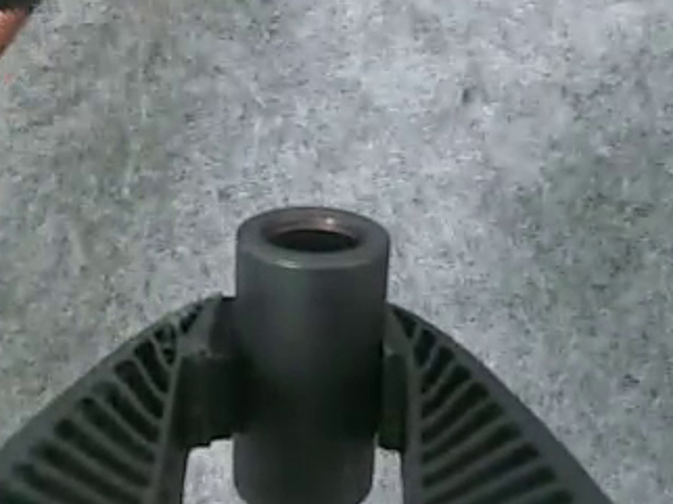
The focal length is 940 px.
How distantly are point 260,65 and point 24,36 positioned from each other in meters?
0.08

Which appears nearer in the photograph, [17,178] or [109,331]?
[109,331]

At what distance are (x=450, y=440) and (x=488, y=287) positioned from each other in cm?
12.8

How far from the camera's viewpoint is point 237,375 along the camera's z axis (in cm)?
12.5

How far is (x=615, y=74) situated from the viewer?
9.42 inches

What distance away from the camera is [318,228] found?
13.1cm

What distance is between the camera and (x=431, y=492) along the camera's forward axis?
0.10 m

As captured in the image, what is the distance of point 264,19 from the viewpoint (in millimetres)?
270

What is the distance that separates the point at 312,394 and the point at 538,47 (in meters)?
0.15

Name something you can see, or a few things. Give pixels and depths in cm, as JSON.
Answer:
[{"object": "dark cylindrical metal sleeve", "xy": [312, 364], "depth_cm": 12.0}]

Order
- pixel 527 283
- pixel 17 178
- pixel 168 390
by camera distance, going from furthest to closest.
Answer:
pixel 17 178 > pixel 527 283 > pixel 168 390

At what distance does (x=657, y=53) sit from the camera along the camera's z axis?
0.782ft

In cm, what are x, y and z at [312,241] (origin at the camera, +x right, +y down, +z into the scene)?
(-0.3, -0.1, 13.2)

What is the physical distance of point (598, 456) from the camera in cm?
21.4

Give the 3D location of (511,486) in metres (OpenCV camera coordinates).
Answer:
(0.018, 0.024, 0.098)

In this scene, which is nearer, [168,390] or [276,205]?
[168,390]

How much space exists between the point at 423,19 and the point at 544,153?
5.3cm

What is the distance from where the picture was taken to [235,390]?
4.94 inches
